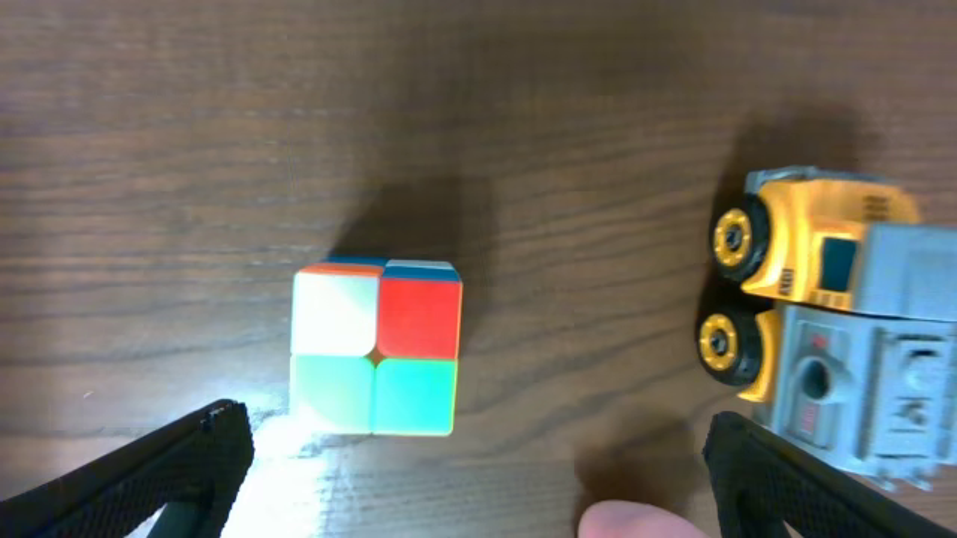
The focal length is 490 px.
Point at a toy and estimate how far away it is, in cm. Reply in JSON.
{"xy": [377, 307], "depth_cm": 14.6}
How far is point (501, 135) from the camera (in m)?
0.193
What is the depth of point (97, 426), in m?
0.189
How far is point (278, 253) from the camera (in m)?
0.189
